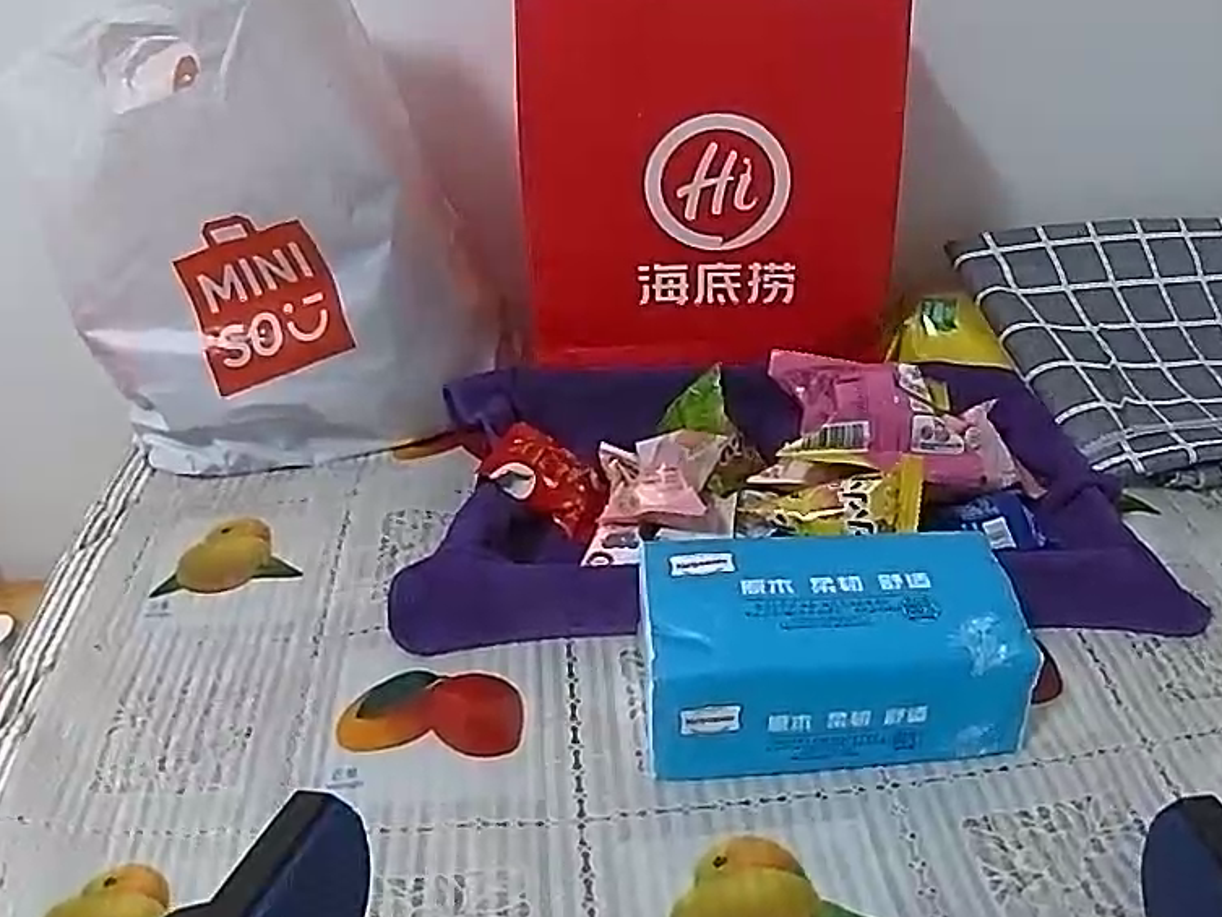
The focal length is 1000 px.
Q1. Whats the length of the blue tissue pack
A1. 152 mm

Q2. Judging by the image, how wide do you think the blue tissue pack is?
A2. 96 mm

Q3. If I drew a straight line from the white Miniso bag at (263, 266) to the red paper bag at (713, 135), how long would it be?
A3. 266 mm

